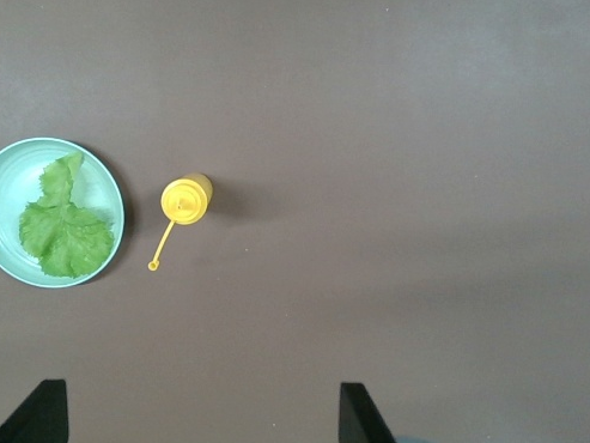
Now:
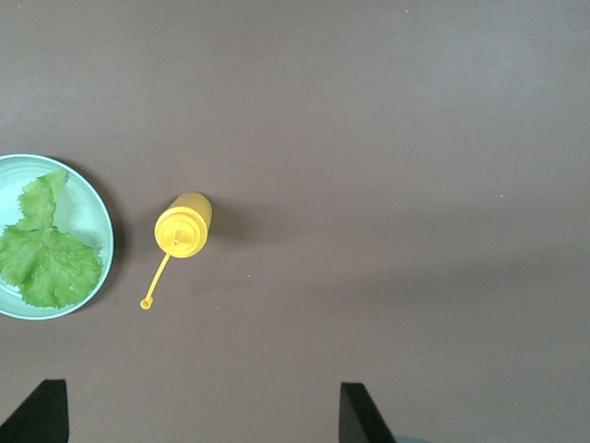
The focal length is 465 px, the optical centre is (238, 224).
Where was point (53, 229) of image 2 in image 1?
[70, 205]
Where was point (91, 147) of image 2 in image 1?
[104, 132]
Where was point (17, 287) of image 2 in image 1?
[37, 259]
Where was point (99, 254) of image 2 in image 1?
[111, 229]
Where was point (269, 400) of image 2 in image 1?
[265, 364]
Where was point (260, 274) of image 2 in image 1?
[256, 248]
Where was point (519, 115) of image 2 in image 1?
[491, 102]
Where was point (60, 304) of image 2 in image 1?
[75, 274]
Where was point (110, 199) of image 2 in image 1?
[121, 179]
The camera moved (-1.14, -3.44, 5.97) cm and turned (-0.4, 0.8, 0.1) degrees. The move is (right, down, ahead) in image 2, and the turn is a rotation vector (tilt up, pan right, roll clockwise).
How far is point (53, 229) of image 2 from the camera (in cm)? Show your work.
In image 1: (70, 205)
Lens distortion: small
Without the rotation = (70, 205) rotated by (0.4, -0.8, -0.1) degrees = (63, 202)
Disparity in y = 202 − 229 = -27 px
Pixels from centre = 202 − 224 = -22 px
Depth = (focal length × move down − pixels from centre × move ahead) ÷ disparity = (465 × (-3.44) − (-22) × 5.97) ÷ (-27) = (-1599.6 − (-131.34)) ÷ (-27) = -1468.26 ÷ (-27) = 54.4 cm
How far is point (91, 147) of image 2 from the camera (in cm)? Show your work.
In image 1: (104, 132)
Lens distortion: small
Without the rotation = (104, 132) rotated by (0.4, -0.8, -0.1) degrees = (97, 128)
Disparity in y = 128 − 147 = -19 px
Pixels from centre = 128 − 224 = -96 px
Depth = (focal length × move down − pixels from centre × move ahead) ÷ disparity = (465 × (-3.44) − (-96) × 5.97) ÷ (-19) = (-1599.6 − (-573.12)) ÷ (-19) = -1026.48 ÷ (-19) = 54.0 cm
